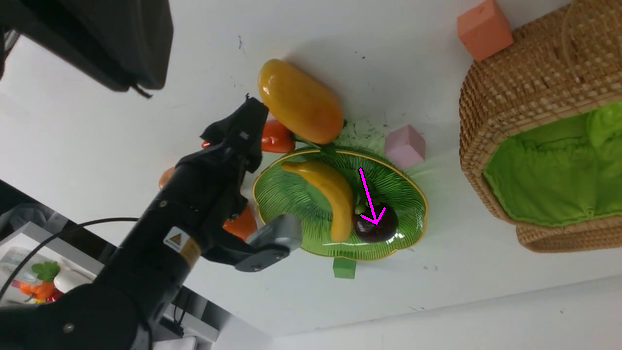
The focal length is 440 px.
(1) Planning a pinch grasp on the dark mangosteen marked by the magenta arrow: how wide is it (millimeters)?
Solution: approximately 61 mm
